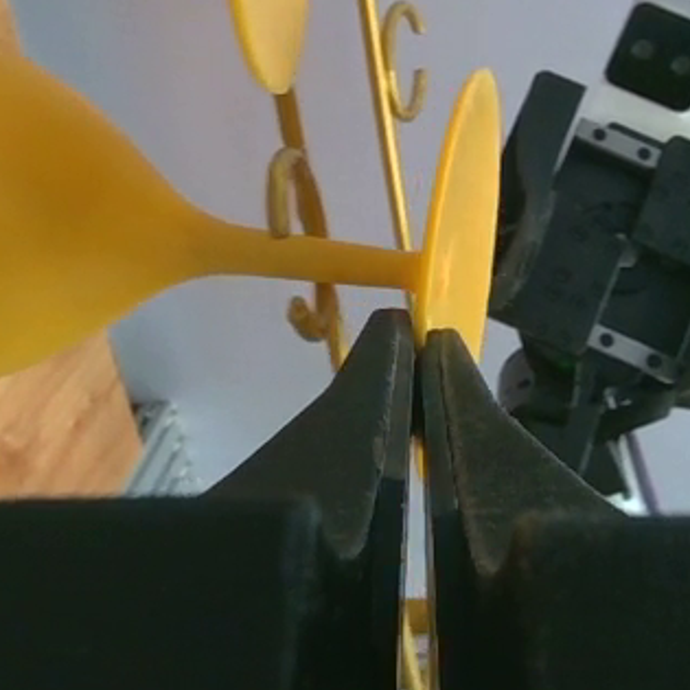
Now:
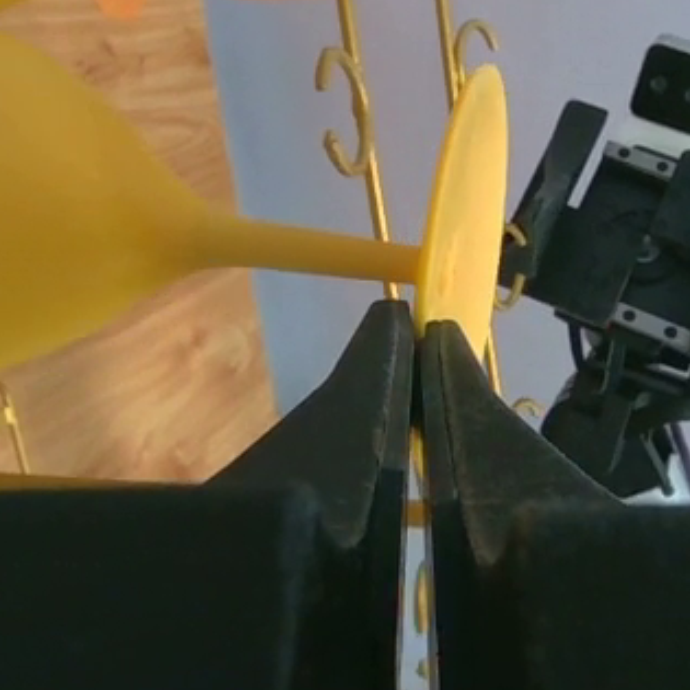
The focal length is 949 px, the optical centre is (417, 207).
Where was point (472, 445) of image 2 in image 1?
on the gripper
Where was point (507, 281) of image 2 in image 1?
hidden
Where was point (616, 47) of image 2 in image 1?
out of view
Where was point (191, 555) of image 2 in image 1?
on the gripper
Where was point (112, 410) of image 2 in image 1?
out of view
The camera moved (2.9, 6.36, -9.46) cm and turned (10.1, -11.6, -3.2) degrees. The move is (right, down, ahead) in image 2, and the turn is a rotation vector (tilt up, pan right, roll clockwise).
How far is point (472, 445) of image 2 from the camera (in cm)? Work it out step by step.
Match in image 1: it moves with the camera, so can't triangulate
Depth ≈ 9.0 cm
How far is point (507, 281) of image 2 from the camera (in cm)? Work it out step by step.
Match in image 1: hidden, so can't triangulate
Depth ≈ 43.5 cm
